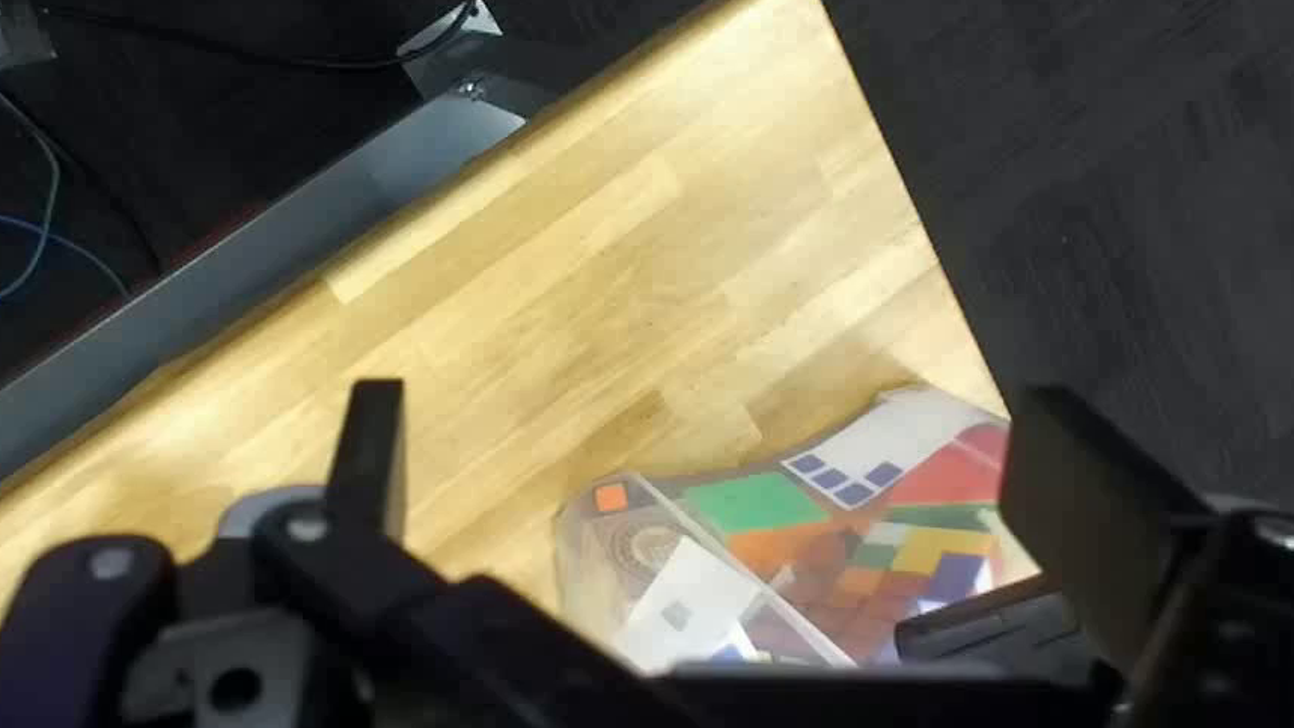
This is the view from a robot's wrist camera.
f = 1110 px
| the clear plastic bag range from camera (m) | 0.487 |
